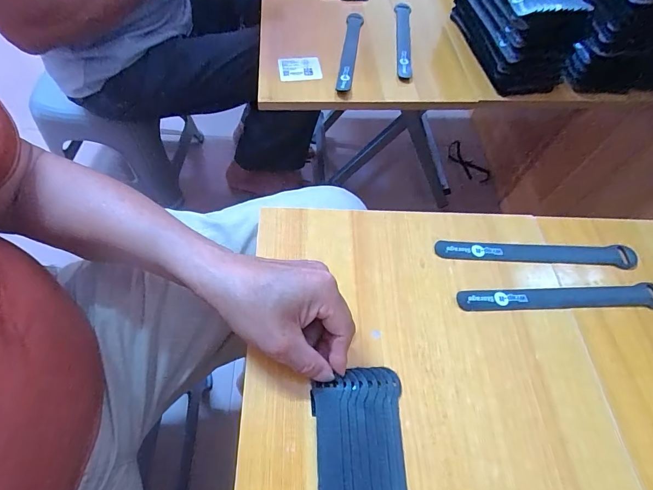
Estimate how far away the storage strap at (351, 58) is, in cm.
54.7
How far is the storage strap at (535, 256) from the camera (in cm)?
37.0
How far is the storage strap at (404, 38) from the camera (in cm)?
56.9
